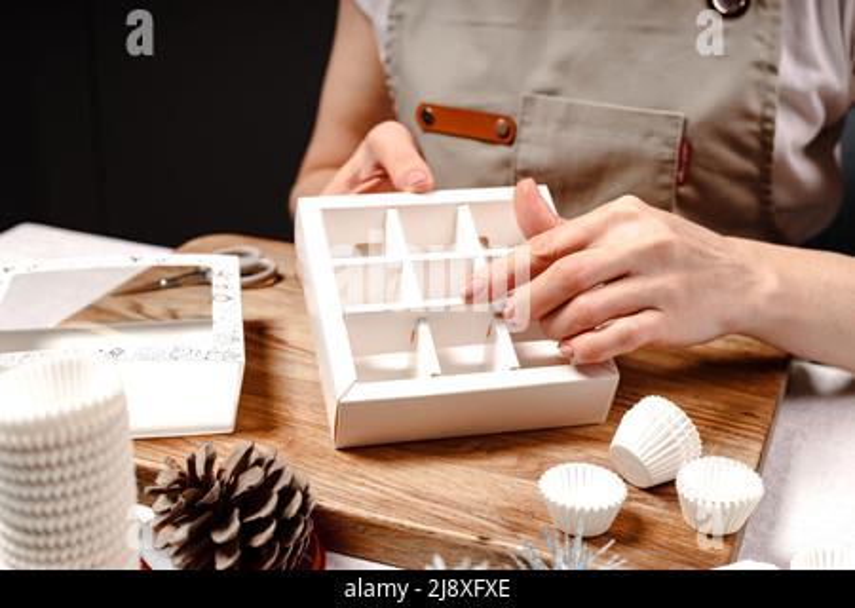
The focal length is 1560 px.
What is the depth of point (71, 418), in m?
0.608
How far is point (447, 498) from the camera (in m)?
0.781
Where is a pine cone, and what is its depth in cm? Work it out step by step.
Pixel: (232, 512)
Edge pixels: (154, 506), (310, 515)
Apparent size = sqrt((310 - 154)^2 + (515 - 506)^2) = 156 px
True size: about 7.1 cm
Distance = focal length * true size / apparent size = 1560 * 7.1 / 156 = 71.0 cm
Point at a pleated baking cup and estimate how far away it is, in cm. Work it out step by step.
Pixel: (654, 443)
Edge pixels: (622, 475), (683, 411)
Apparent size = sqrt((683 - 622)^2 + (475 - 411)^2) = 88 px
True size: about 4.5 cm
Distance = focal length * true size / apparent size = 1560 * 4.5 / 88 = 79.8 cm
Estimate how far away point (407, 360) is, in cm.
84.0
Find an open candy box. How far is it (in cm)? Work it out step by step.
Pixel: (426, 322)
Edge pixels: (301, 208), (574, 424)
Apparent size = sqrt((574 - 301)^2 + (424 - 208)^2) = 348 px
True size: about 18.8 cm
Distance = focal length * true size / apparent size = 1560 * 18.8 / 348 = 84.3 cm
